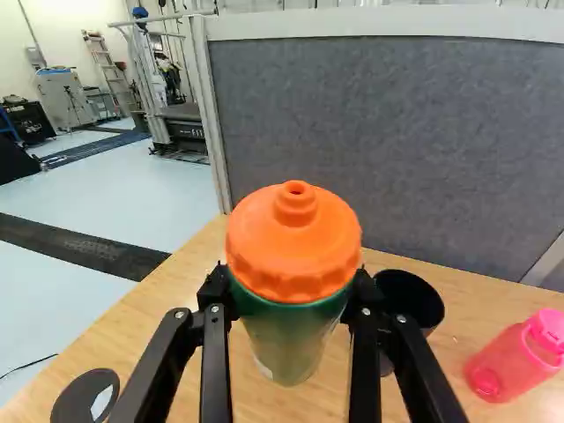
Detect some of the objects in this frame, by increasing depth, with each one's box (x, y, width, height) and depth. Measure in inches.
black cup: [373, 270, 72, 106], 12.3 in
gray partition panel: [210, 37, 354, 244], 17.0 in
treadmill: [152, 102, 55, 53], 105.9 in
black tripod: [63, 85, 21, 47], 165.0 in
ladder: [81, 30, 53, 86], 207.2 in

